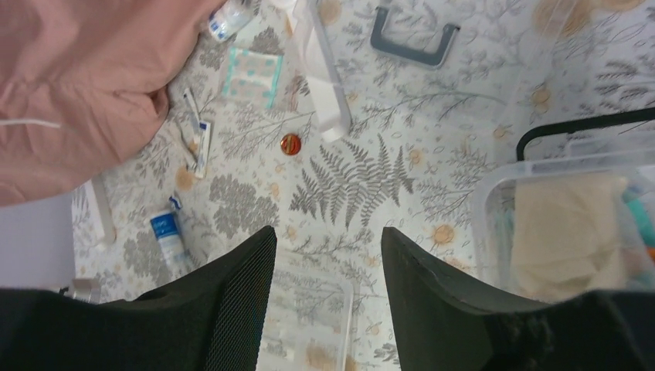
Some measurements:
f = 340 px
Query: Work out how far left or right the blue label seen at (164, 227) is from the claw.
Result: left by 24.9 centimeters
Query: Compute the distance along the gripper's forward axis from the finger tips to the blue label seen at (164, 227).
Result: 19.5 centimeters
